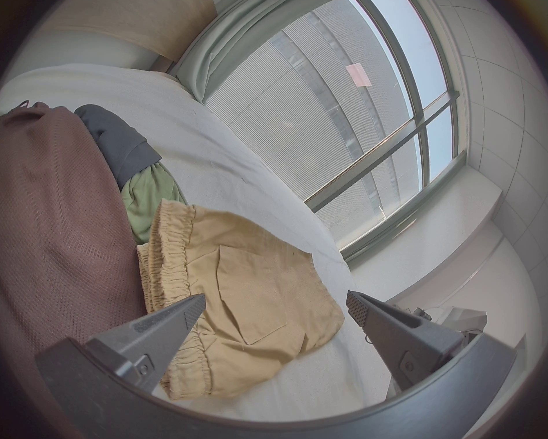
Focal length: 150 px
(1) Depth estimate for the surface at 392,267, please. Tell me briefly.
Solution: It's roughly 155.6 cm from the lens.
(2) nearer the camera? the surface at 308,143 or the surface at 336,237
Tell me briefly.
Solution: The surface at 308,143 is closer.
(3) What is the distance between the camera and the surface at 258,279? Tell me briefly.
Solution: It's about 23.2 cm away.
